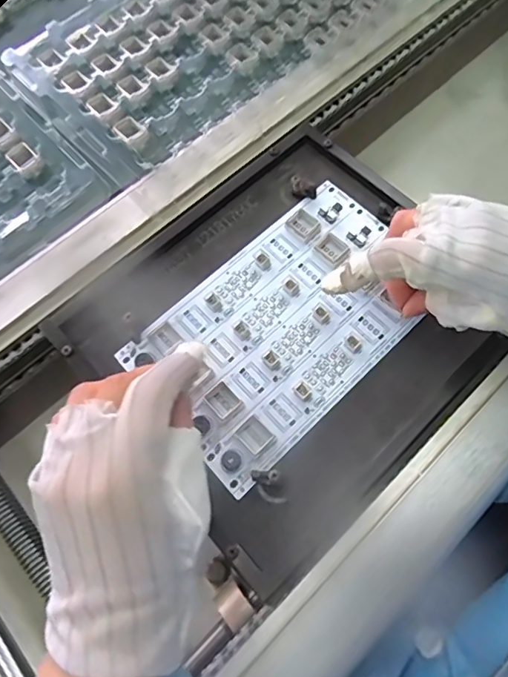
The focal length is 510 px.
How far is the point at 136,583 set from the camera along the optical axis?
224 mm

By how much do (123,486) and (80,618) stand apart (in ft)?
0.203

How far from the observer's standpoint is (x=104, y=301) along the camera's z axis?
0.380 meters

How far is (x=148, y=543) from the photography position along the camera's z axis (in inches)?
8.89

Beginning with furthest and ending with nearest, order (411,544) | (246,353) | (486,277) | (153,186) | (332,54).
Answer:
(332,54) → (153,186) → (246,353) → (411,544) → (486,277)

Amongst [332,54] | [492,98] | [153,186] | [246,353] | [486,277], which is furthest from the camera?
[492,98]

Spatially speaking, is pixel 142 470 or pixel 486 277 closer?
pixel 142 470

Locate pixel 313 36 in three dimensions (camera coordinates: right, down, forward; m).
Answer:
(0.052, -0.263, 0.428)

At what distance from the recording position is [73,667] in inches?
8.86

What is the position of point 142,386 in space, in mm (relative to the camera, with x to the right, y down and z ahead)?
(-51, 22, 242)

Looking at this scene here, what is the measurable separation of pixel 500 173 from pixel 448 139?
7.1 cm

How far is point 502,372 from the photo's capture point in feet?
1.067

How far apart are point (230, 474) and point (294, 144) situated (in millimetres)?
257

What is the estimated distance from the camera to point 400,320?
1.141ft

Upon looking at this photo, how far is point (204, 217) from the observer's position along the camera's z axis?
39.6 cm

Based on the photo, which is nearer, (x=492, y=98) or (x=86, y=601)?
(x=86, y=601)

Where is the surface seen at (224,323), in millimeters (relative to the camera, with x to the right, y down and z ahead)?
(-20, -11, 363)

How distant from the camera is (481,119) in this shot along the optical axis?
551mm

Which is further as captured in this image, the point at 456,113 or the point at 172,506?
the point at 456,113

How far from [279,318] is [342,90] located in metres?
0.216

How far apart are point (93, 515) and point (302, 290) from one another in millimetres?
208

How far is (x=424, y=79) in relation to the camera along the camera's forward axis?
497mm

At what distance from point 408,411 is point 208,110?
0.289 meters
